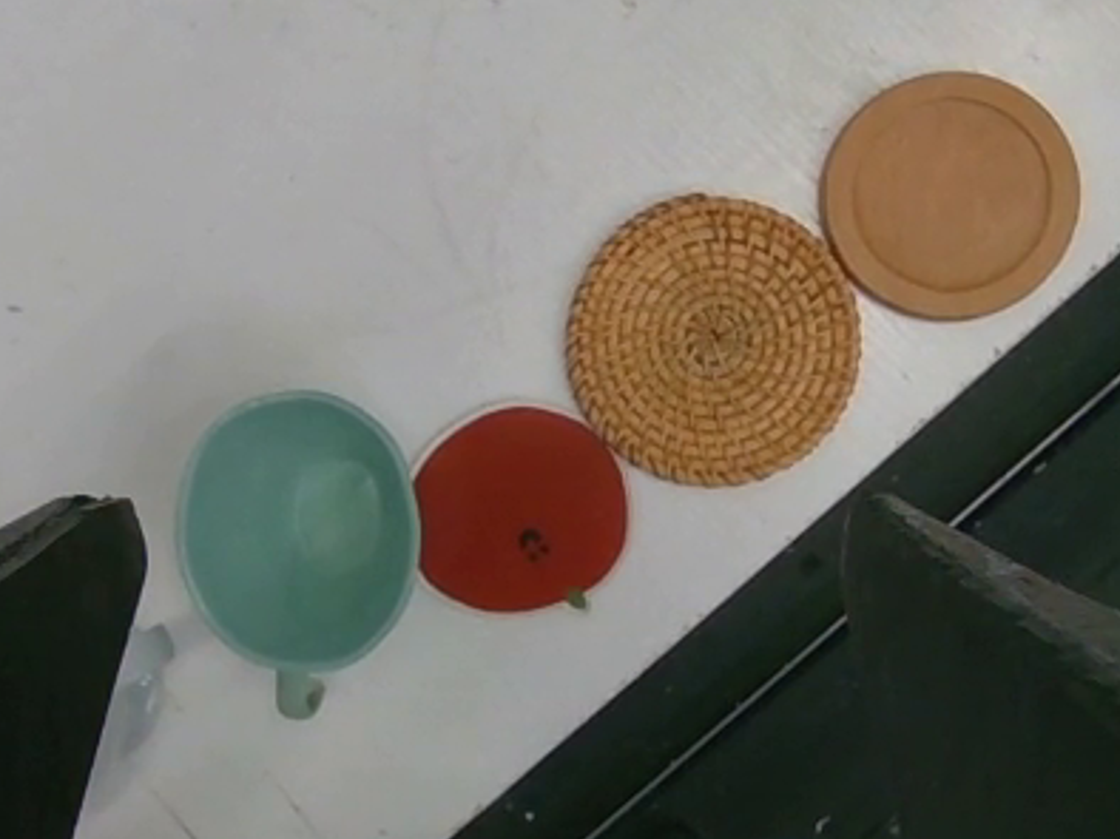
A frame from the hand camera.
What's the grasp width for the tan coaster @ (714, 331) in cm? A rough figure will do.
11

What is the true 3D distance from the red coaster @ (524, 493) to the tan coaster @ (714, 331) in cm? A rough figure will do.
9

